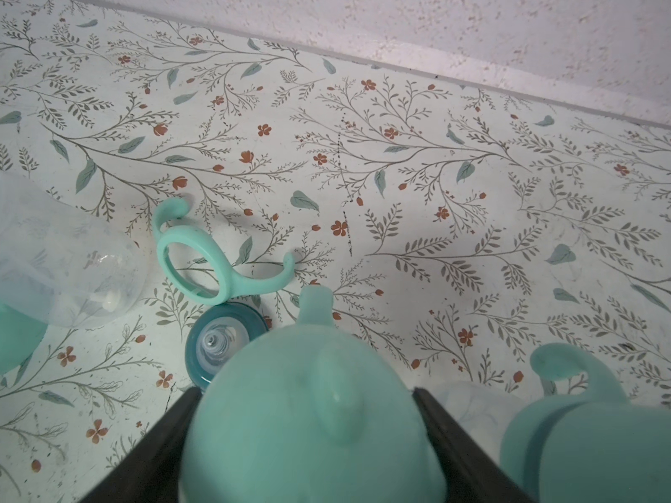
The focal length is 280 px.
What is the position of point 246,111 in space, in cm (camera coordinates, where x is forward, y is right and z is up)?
(32.5, -10.8, 15.7)

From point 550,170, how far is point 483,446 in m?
0.282

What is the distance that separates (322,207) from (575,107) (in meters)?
0.370

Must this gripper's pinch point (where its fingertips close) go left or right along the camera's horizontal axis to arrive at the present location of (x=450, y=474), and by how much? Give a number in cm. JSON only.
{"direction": "right", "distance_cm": 3.8}

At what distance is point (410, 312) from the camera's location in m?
0.261

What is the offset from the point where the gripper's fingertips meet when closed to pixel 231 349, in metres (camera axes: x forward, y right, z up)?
(0.110, -0.070, -0.020)

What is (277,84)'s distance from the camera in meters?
0.346

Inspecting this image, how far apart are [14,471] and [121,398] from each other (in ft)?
0.256

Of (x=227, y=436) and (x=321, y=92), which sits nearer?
(x=227, y=436)

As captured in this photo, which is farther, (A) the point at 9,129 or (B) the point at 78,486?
(A) the point at 9,129

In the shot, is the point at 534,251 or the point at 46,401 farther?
the point at 534,251

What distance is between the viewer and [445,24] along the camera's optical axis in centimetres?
37.2

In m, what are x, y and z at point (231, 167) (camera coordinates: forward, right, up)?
(0.294, -0.114, 0.085)

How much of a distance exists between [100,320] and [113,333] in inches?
0.68

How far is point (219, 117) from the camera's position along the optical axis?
31.7cm

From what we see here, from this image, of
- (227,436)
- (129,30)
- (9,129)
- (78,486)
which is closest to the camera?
(227,436)

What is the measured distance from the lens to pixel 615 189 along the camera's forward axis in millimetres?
342

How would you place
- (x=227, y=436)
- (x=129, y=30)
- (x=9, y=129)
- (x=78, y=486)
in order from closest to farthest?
1. (x=227, y=436)
2. (x=78, y=486)
3. (x=9, y=129)
4. (x=129, y=30)

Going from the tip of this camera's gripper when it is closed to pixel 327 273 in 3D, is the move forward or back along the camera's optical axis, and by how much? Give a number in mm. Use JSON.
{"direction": "forward", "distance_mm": 169}

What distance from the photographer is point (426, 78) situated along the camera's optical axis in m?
0.380

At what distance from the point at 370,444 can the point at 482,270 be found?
256mm

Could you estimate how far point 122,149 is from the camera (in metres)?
0.286

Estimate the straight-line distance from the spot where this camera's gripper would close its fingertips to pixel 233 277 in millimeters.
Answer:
136

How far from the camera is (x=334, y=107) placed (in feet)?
1.127

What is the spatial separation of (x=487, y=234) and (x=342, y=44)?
31.6cm

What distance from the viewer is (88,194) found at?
26.3 centimetres

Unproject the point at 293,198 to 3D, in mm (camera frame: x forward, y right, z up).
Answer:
(290, -45, 52)
